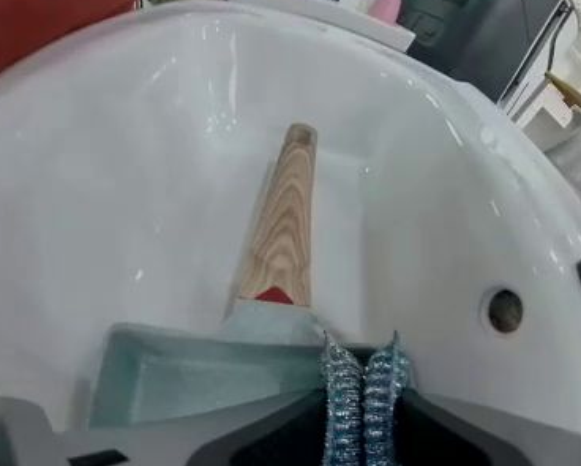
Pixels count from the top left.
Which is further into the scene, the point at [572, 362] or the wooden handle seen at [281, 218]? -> the wooden handle seen at [281, 218]
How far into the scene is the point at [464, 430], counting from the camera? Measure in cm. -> about 4.1 cm
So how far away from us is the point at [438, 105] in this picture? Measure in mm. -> about 176 mm
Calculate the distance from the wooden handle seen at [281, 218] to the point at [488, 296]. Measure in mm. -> about 114 mm
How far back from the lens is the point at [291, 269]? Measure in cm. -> about 11.8 cm
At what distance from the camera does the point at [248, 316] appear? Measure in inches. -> about 4.3 in
